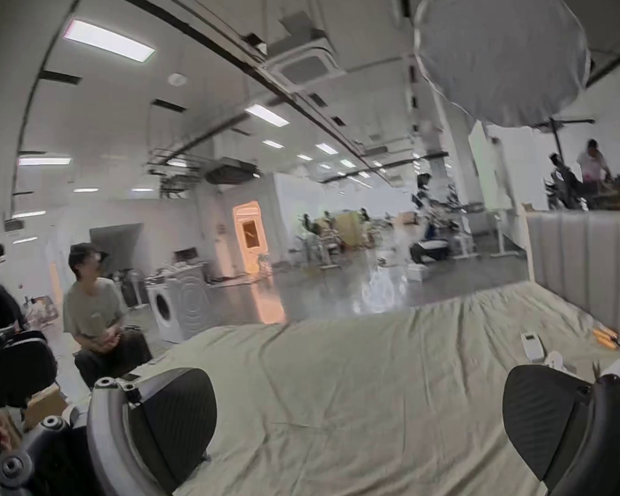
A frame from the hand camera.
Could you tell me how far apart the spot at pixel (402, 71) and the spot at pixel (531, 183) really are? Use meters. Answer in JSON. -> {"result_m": 5.286}
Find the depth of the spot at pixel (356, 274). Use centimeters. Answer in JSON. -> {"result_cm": 479.8}
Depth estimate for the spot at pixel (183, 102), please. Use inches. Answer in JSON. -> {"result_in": 216.8}
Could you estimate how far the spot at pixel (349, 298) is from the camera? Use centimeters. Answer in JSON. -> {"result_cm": 344.7}
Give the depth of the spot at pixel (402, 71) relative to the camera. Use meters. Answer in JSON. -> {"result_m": 5.521}
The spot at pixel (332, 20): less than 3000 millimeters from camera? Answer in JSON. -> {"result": false}
